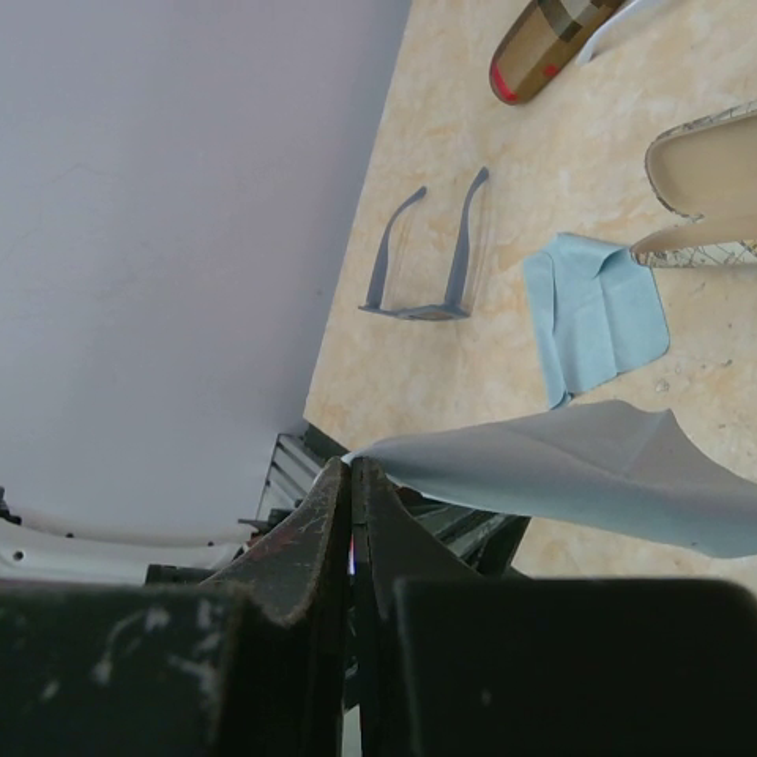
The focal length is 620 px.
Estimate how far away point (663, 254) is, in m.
0.353
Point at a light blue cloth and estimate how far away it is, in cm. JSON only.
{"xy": [595, 300], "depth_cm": 45.6}
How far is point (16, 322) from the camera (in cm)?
71.2
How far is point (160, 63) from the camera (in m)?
0.723
